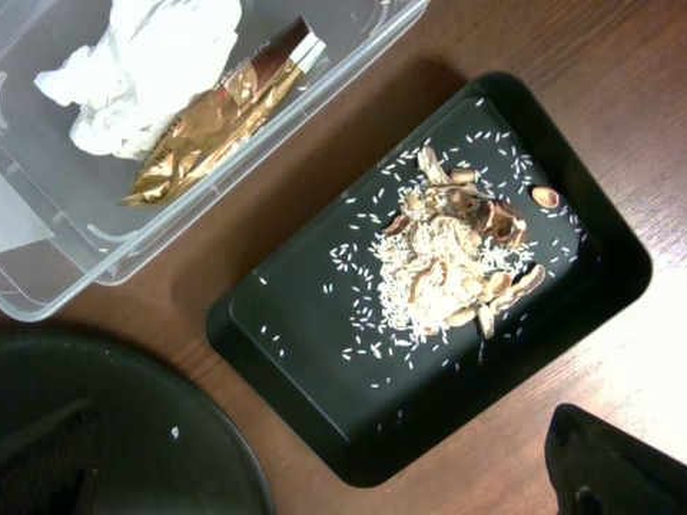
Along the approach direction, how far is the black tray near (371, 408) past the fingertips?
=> 22.4 cm.
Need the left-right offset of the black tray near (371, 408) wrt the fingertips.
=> 3.8 cm to the right.
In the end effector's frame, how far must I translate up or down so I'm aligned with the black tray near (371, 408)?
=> 20.2 cm down.
